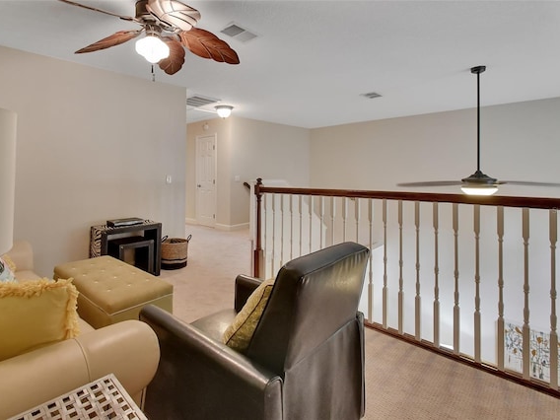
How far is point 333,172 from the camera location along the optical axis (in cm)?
728

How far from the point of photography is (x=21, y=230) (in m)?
2.95

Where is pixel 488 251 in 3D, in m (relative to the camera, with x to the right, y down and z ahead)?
(3.09, 0.62, 4.65)

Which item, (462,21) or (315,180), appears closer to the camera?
(462,21)

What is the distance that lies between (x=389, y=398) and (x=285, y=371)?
3.18 ft

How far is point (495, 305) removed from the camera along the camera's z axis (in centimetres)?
435

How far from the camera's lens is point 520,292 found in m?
4.36

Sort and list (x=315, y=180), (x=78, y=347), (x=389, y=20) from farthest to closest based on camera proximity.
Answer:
(x=315, y=180) > (x=389, y=20) > (x=78, y=347)

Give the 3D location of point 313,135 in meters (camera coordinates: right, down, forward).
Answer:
(0.81, -1.85, 7.69)

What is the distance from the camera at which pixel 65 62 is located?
10.3 ft

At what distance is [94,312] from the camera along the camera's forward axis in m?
1.86

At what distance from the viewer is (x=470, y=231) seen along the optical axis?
5.01m

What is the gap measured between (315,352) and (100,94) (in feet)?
11.9

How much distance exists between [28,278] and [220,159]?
449 cm

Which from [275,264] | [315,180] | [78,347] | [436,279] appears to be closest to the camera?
[78,347]

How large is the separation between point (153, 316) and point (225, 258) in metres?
3.09

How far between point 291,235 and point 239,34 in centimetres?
181

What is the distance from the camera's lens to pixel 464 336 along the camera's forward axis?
4.55m

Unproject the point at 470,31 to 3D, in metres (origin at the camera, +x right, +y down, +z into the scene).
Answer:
(1.54, -1.45, 2.53)

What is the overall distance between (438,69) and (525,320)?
2.77m

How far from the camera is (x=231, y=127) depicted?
6.06 meters

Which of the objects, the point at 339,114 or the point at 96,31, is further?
the point at 339,114

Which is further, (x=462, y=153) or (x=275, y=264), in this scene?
(x=462, y=153)
